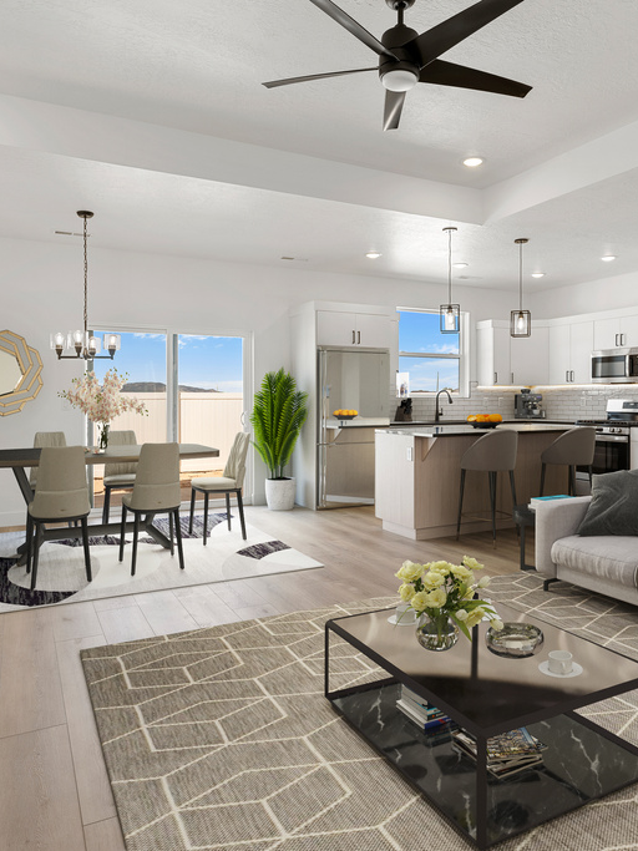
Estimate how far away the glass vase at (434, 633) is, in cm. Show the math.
Endpoints: (415, 633), (457, 633)
Physical size: about 14.2 cm
Size in pixels = 457 - 415 = 42 px
Focal length: about 660 px
Depth = focal length * physical size / size in pixels = 660 * 14.2 / 42 = 223.1 cm
